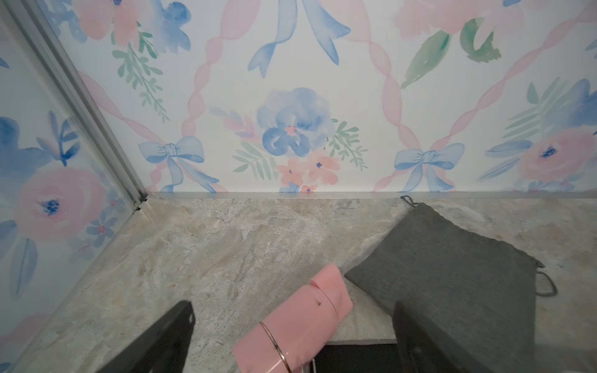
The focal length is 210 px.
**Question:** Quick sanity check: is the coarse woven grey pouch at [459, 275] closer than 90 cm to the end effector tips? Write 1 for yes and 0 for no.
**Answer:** 1

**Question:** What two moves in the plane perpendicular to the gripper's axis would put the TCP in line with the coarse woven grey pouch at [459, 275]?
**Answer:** right 26.0 cm and down 17.2 cm

